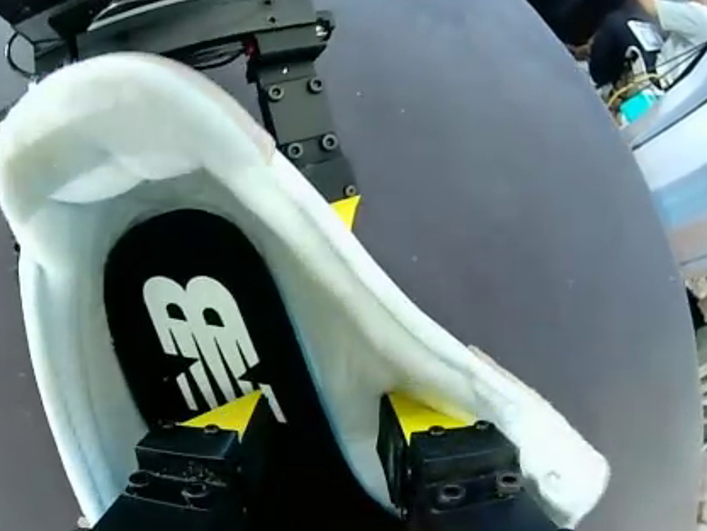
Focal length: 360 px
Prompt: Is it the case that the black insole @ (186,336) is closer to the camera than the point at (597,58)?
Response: yes

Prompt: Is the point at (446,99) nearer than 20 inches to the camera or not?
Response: yes

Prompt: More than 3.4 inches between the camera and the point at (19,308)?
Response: yes

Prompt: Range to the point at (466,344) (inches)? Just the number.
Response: 6.6

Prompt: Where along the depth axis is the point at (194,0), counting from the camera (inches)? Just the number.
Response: 3.1

